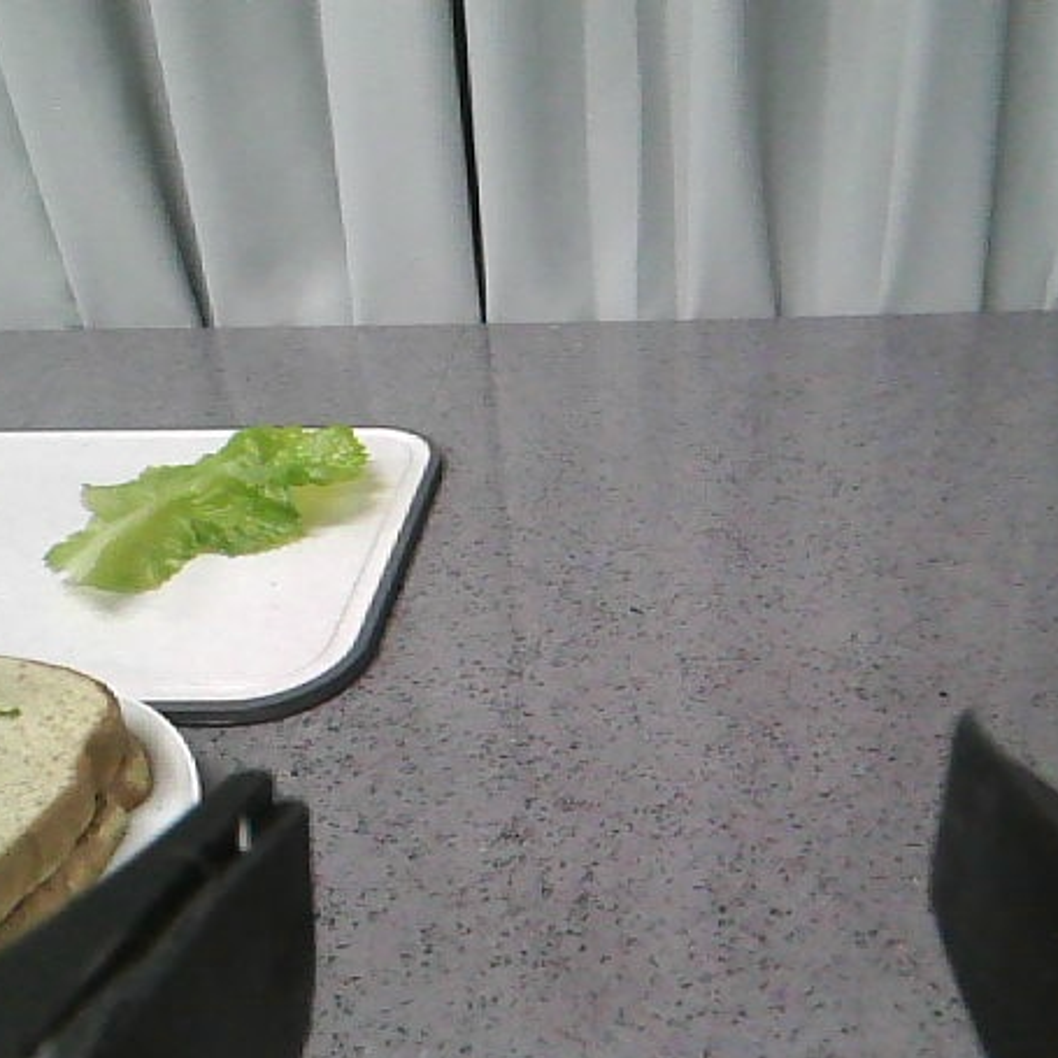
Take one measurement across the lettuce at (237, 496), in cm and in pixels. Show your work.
Real size ≈ 14.8 cm
Edges: (48, 564), (366, 451)
Size in pixels = sqrt((366 - 48)^2 + (564 - 451)^2) = 337 px
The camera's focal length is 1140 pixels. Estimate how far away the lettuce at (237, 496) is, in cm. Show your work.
Depth = focal length * real size / size in pixels = 1140 * 14.8 / 337 = 50.1 cm
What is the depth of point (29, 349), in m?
0.77
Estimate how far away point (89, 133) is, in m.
0.73
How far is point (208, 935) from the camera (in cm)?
9.2
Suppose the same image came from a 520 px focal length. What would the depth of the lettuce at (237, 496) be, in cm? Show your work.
Depth = focal length * real size / size in pixels = 520 * 14.8 / 337 = 22.8 cm
